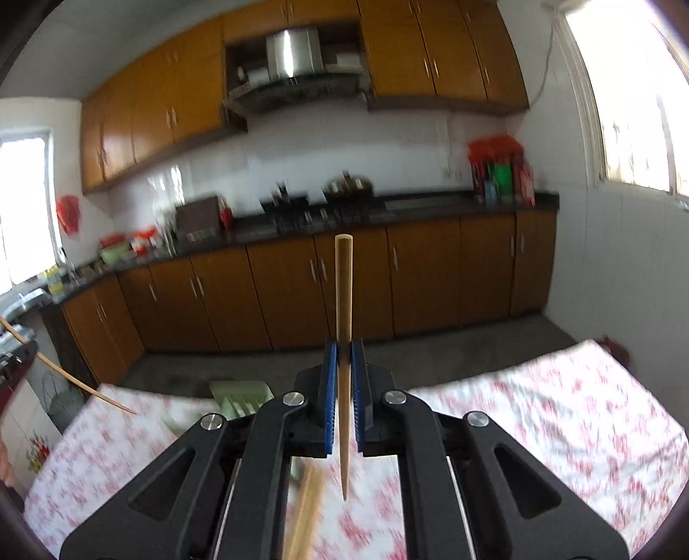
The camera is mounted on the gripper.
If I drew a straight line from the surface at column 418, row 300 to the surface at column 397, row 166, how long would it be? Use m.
1.0
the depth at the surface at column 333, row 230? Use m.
1.4
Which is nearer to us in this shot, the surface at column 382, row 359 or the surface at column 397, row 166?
surface at column 382, row 359
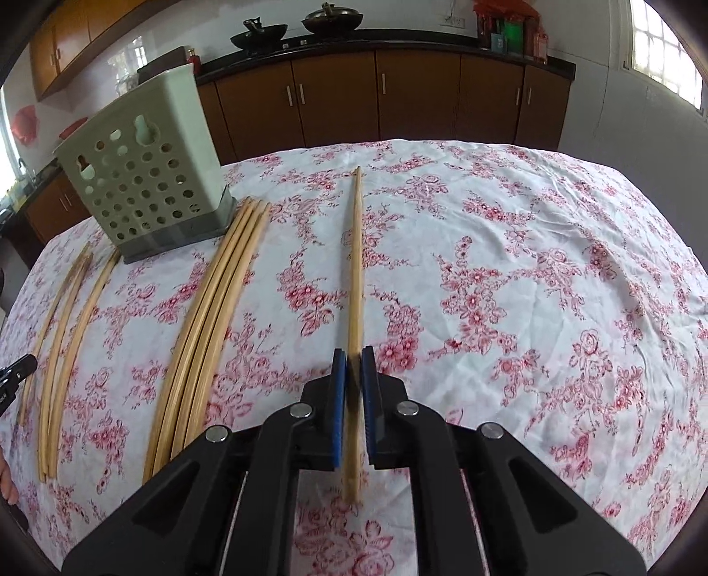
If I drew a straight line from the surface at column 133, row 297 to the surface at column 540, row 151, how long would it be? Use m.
0.5
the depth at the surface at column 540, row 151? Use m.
0.3
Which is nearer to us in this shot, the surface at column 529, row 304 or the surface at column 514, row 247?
surface at column 529, row 304
